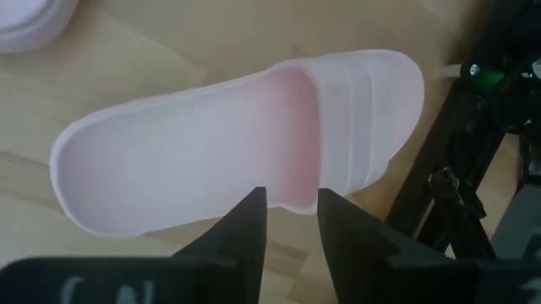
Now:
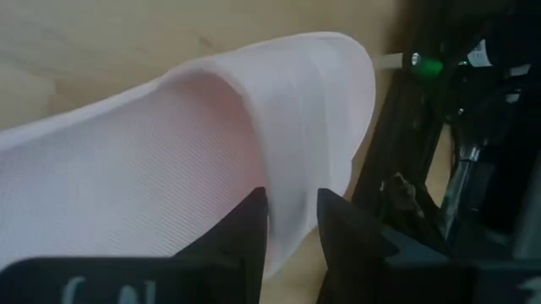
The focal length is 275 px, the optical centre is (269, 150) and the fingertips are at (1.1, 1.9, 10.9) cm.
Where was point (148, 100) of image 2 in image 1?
[257, 85]
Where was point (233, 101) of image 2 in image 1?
[311, 92]
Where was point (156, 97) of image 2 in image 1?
[262, 83]
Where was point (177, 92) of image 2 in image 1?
[276, 81]
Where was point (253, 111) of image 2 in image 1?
[320, 103]
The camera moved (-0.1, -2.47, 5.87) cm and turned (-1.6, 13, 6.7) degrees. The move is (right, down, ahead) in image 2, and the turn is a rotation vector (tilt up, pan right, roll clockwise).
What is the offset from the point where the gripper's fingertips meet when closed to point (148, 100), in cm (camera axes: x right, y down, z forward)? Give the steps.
In image 1: (257, 85)
Lens distortion: small
Without the rotation = (257, 85) rotated by (1.6, -13, -6.7) degrees = (184, 80)
Shift in x = 184 - 148 = 36 px
Pixels from centre = 184 - 269 = -85 px
Depth = (focal length × move right - pixels from centre × move ahead) / shift = (275 × (-0.1) - (-85) × 5.87) / 36 = (-27.5 - (-498.95)) / 36 = 471.45 / 36 = 13.1 cm
Right of the camera = (x - centre x) × depth / focal length = (148 - 269) × 13.1 / 275 = -5.8 cm
Down from the camera = (y - centre y) × depth / focal length = (100 - 150) × 13.1 / 275 = -2.4 cm
Offset = (right, down, depth) - fingertips = (-5.8, -2.4, 13.1) - (1.1, 1.9, 10.9) = (-6.9, -4.3, 2.2) cm
Would the fingertips close on that exact spot? no
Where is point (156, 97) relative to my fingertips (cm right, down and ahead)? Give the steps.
In image 1: (262, 83)
Lens distortion: small
Without the rotation = (262, 83) rotated by (1.6, -13, -6.7) degrees = (189, 77)
Shift in x = 189 - 156 = 33 px
Pixels from centre = 189 - 269 = -80 px
Depth = (focal length × move right - pixels from centre × move ahead) / shift = (275 × (-0.1) - (-80) × 5.87) / 33 = (-27.5 - (-469.6)) / 33 = 442.1 / 33 = 13.4 cm
Right of the camera = (x - centre x) × depth / focal length = (156 - 269) × 13.4 / 275 = -5.5 cm
Down from the camera = (y - centre y) × depth / focal length = (97 - 150) × 13.4 / 275 = -2.6 cm
Offset = (right, down, depth) - fingertips = (-5.5, -2.6, 13.4) - (1.1, 1.9, 10.9) = (-6.6, -4.5, 2.5) cm
Would the fingertips close on that exact spot? no
